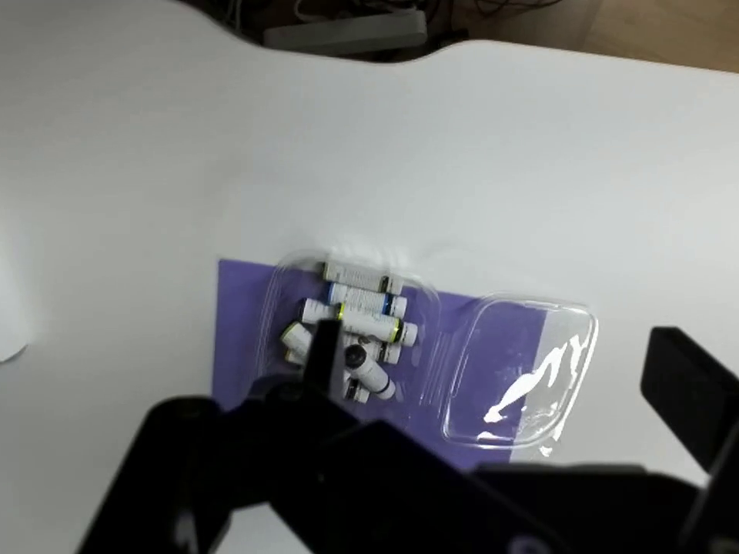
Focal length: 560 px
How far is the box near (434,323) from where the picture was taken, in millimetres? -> I'd estimate 565 mm.
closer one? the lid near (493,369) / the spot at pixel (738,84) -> The nearer one is the spot at pixel (738,84).
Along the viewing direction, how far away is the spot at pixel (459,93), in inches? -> It's about 19.4 in away.
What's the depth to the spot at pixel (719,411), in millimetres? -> It's about 123 mm away.
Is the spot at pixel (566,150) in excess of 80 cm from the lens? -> No
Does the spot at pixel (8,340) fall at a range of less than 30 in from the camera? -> Yes
